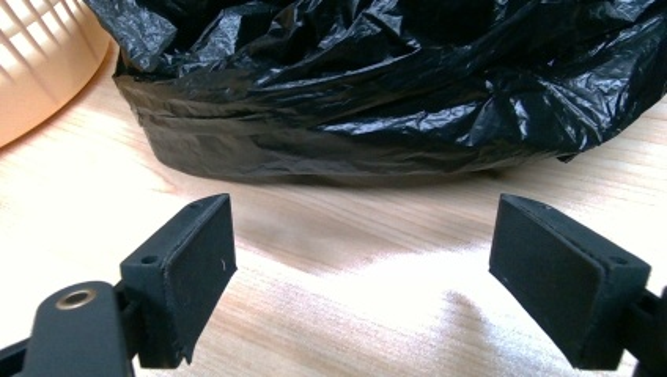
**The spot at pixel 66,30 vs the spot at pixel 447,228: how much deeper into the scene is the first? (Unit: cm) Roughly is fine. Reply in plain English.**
From the viewpoint, the spot at pixel 66,30 is farther than the spot at pixel 447,228 by approximately 4 centimeters.

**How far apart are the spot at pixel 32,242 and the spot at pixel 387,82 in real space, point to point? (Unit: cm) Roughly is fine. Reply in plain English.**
Going straight from the spot at pixel 32,242 to the spot at pixel 387,82 covers 15 centimeters.

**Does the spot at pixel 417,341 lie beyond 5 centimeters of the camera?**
Yes.

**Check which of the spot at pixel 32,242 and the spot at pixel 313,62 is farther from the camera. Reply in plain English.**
Of the spot at pixel 32,242 and the spot at pixel 313,62, the more distant from the viewpoint is the spot at pixel 32,242.

